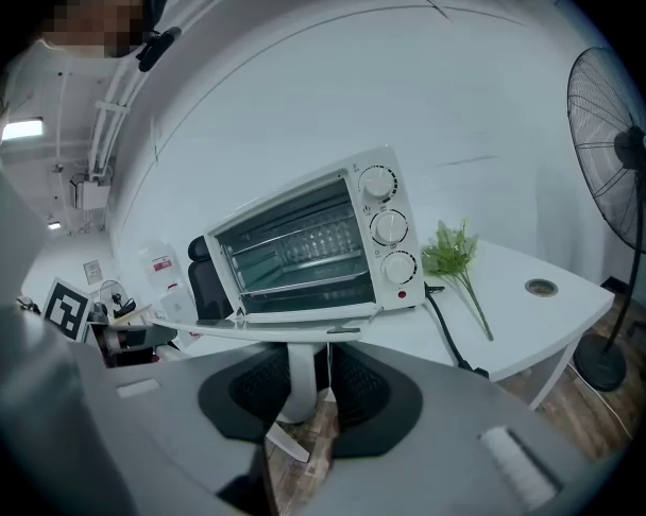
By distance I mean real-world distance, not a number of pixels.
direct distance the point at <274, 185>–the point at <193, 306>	1.308 meters
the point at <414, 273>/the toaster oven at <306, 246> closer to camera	The point at <414, 273>
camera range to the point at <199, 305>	0.837 meters
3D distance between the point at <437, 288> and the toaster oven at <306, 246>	0.388 meters
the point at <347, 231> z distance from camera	0.479 meters
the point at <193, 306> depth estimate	1.176 meters
